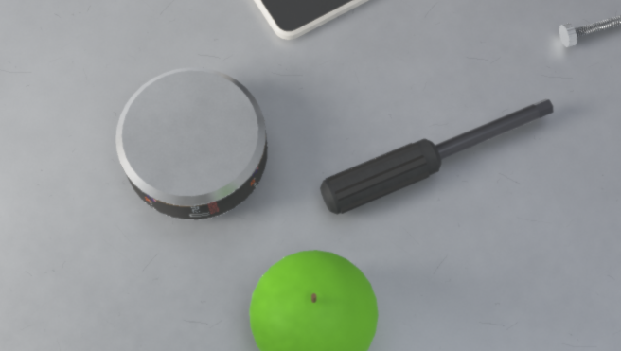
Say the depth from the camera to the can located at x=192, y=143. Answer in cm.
58.2 cm.
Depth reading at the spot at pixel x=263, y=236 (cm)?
60.0 cm.
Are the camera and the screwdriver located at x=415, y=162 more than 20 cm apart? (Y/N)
Y.
